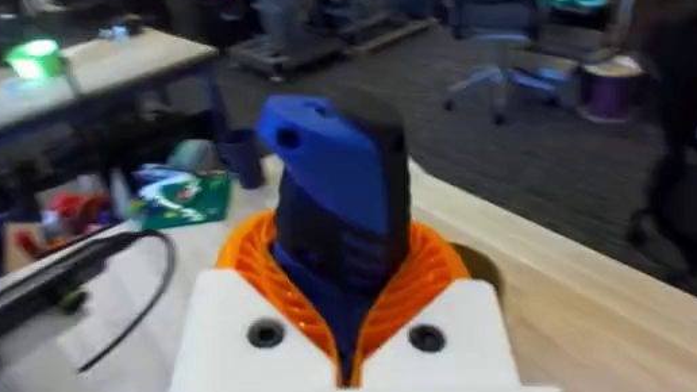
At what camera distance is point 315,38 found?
465.5 cm

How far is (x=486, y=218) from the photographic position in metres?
0.779

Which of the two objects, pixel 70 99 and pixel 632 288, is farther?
pixel 70 99

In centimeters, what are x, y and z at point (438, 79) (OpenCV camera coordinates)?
(66.7, -87.2, 372.7)

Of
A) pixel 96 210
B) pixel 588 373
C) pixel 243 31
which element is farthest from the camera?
pixel 243 31

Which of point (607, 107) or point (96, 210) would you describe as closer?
point (96, 210)

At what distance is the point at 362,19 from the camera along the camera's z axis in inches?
188.03

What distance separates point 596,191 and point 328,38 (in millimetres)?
3024

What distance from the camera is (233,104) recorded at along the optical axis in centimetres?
380.9

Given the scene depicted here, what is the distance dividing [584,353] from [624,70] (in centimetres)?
270.7

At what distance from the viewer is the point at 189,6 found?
174.81 inches

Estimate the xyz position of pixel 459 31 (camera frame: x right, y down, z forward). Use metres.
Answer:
(0.657, -0.972, 2.966)

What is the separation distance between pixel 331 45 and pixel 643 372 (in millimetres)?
4273

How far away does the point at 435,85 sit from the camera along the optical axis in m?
3.634

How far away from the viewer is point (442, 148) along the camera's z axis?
2.849m

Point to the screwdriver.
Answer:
(338,204)

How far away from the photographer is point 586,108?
9.693 ft

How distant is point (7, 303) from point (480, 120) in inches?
118.19
